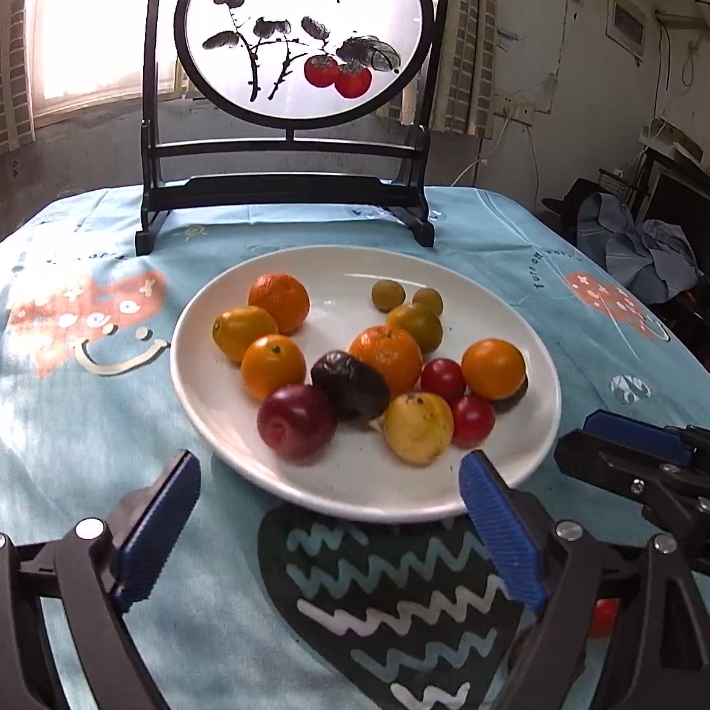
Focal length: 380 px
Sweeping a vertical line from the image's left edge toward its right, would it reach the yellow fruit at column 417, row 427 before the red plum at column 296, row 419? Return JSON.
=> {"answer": "no"}
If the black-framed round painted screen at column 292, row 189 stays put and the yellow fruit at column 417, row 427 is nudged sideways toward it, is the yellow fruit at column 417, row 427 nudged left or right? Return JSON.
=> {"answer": "left"}
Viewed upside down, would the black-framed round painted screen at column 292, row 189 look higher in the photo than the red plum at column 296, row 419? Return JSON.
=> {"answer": "no"}
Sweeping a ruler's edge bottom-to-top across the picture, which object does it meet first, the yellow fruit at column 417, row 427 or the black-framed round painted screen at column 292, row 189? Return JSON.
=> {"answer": "the yellow fruit"}
